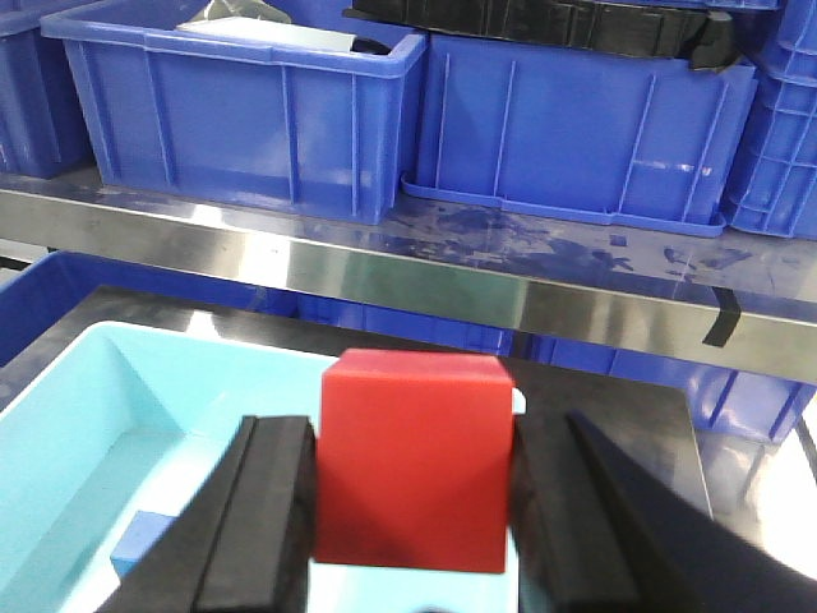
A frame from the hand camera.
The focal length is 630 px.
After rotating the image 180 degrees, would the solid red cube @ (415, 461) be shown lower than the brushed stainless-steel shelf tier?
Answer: no
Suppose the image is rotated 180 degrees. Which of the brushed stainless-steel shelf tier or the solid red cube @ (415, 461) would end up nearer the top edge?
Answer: the solid red cube
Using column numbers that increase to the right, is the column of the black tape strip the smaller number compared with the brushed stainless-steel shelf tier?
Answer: no
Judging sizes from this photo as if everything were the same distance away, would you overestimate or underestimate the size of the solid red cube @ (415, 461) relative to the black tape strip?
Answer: overestimate
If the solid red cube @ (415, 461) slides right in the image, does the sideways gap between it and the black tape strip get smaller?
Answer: yes
